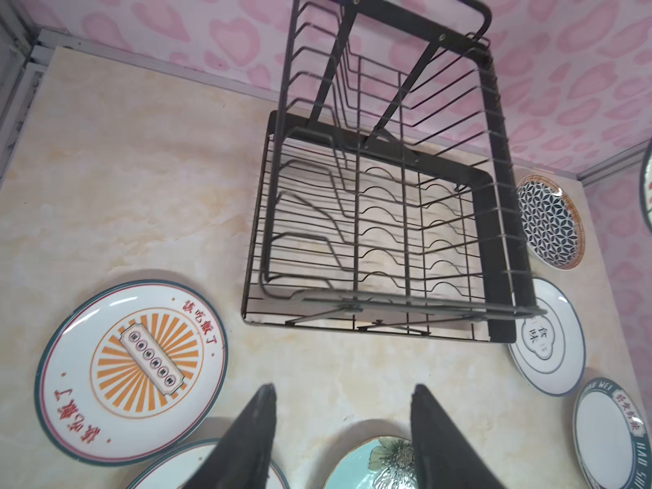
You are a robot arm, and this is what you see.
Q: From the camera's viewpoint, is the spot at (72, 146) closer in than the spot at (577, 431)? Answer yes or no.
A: Yes
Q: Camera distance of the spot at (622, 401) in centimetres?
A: 50.5 cm
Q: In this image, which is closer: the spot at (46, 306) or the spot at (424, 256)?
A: The spot at (46, 306)
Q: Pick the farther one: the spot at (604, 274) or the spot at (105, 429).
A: The spot at (604, 274)
